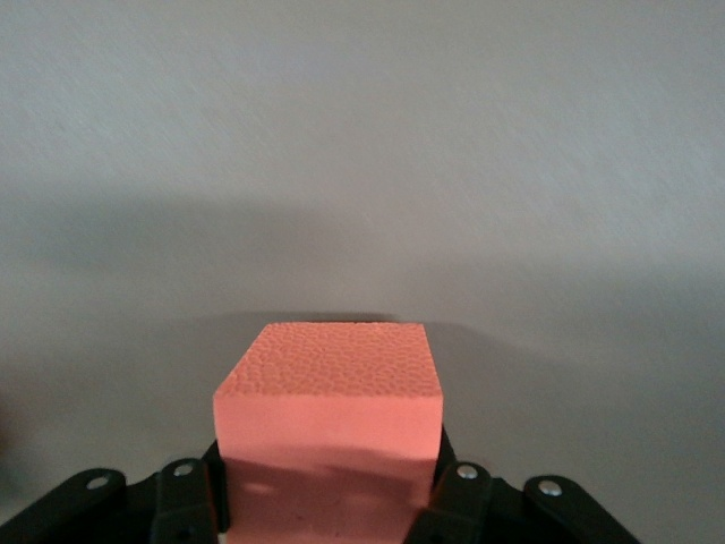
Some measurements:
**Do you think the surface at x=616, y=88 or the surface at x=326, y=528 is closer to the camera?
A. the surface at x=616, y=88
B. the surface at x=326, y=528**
B. the surface at x=326, y=528

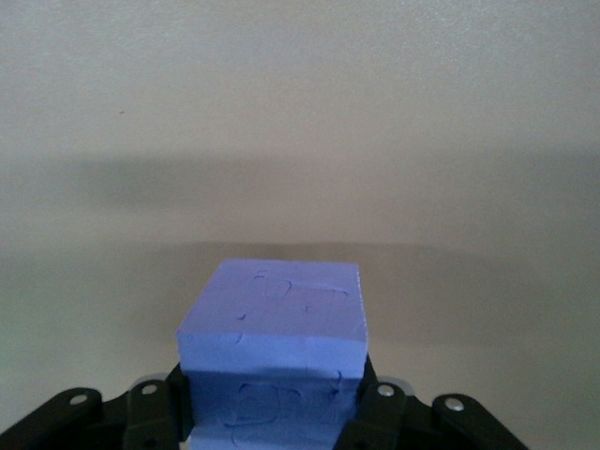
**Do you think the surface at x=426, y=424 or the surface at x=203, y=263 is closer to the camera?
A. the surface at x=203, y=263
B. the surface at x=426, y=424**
B. the surface at x=426, y=424

